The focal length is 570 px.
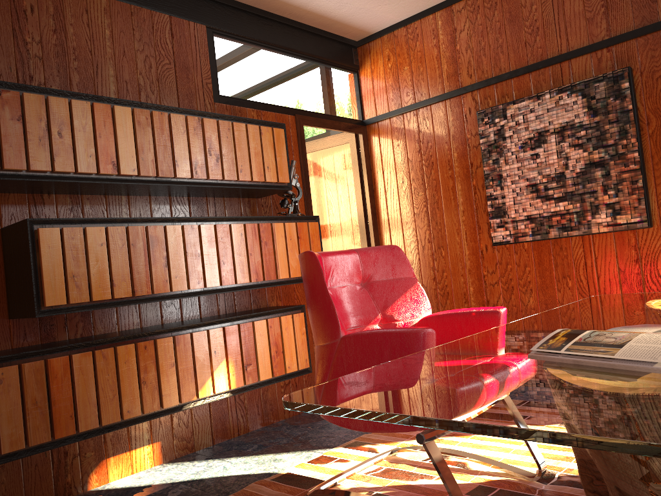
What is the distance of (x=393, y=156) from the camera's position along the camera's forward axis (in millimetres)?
4207

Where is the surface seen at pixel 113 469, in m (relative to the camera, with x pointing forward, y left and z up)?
(2.69, 1.02, -1.04)

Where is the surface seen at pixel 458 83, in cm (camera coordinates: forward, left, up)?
(381, -85, 109)

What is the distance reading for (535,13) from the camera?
344cm

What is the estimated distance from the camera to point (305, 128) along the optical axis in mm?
27557

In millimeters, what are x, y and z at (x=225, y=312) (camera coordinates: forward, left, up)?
(3244, 594, -368)

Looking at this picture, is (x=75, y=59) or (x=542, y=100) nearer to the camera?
(x=75, y=59)

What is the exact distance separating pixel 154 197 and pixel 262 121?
0.73 metres

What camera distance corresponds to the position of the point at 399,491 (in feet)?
7.16

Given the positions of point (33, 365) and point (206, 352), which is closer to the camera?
point (33, 365)

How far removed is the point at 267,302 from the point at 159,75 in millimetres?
1425

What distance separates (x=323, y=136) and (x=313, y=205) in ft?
1.87

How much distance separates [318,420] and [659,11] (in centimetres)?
290

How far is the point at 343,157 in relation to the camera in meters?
4.44

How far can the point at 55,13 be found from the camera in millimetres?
2715

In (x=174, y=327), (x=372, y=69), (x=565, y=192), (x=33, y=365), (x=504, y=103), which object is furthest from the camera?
(x=372, y=69)

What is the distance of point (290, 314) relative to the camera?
10.4ft

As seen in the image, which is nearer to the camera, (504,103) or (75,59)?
(75,59)

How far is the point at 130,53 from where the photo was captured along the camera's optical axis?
2.98 m

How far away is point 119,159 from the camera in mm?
2532

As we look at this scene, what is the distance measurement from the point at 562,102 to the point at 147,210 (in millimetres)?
2391

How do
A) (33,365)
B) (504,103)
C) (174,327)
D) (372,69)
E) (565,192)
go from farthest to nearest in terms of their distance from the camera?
(372,69) > (504,103) > (565,192) > (174,327) > (33,365)

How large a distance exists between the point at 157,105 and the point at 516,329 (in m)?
1.94
